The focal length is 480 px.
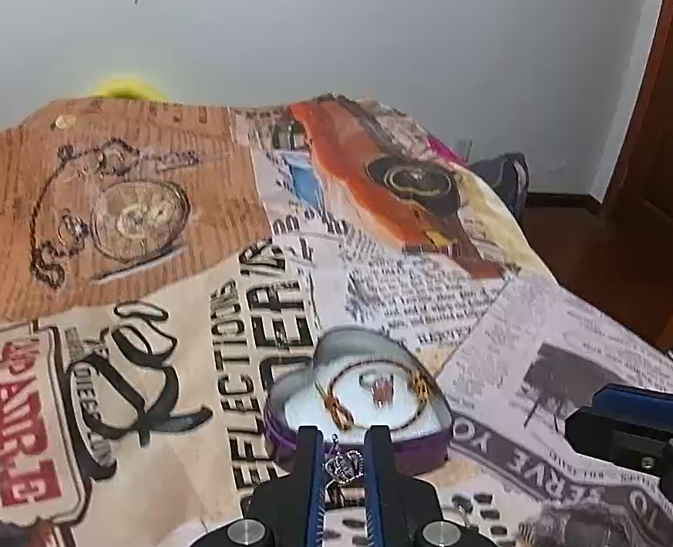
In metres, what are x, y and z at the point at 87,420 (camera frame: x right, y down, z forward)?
(-0.158, 0.089, 0.258)

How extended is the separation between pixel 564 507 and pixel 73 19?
1.501 meters

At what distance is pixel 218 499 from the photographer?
0.675ft

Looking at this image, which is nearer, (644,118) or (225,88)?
(225,88)

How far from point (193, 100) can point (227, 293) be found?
1.198 meters

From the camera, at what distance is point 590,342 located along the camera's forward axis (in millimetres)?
341

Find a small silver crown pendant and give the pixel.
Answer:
(342, 466)

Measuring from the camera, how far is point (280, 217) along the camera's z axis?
538 mm

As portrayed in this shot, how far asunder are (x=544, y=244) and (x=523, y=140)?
17.71 inches

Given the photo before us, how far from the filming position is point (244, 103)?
141.8 centimetres

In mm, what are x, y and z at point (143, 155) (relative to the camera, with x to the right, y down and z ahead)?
(-264, -167, 603)

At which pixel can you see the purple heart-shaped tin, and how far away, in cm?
(364, 399), 25.9 cm

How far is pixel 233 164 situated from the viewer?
0.620 metres

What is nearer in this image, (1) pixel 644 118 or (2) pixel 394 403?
(2) pixel 394 403

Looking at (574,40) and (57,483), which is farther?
(574,40)

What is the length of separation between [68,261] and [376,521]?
51.7cm

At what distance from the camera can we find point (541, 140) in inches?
73.02

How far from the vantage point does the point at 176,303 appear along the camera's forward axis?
375 millimetres

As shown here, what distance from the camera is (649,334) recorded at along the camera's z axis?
139.4 cm
